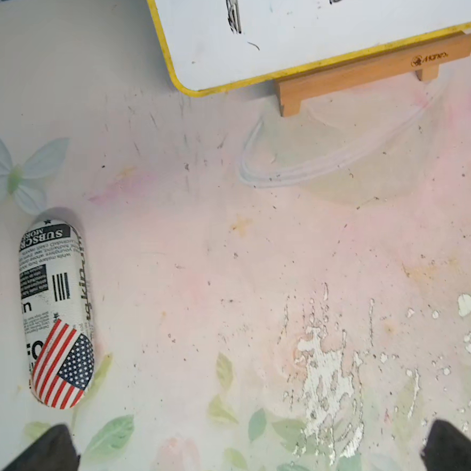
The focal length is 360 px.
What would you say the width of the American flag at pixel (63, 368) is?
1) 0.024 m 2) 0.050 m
2)
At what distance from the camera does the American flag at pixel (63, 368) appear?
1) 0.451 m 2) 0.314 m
2)
